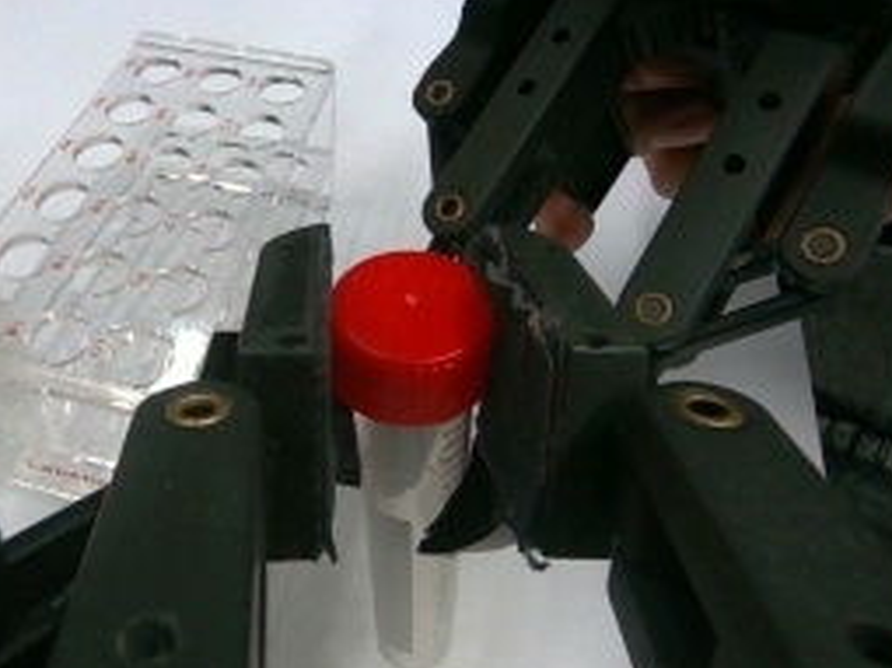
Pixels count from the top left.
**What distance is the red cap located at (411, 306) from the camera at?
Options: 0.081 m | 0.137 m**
0.081 m

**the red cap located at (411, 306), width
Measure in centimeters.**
1.7 cm.

